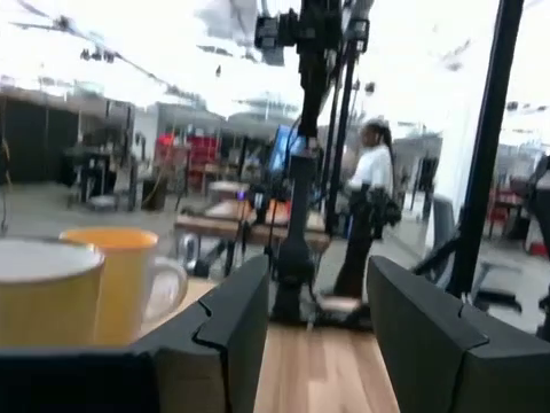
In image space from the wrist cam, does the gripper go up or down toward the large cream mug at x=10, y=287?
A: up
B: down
B
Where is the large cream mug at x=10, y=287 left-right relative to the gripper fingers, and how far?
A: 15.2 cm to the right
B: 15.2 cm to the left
B
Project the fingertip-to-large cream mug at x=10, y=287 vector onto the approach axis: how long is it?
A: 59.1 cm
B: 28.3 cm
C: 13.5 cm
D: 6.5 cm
D
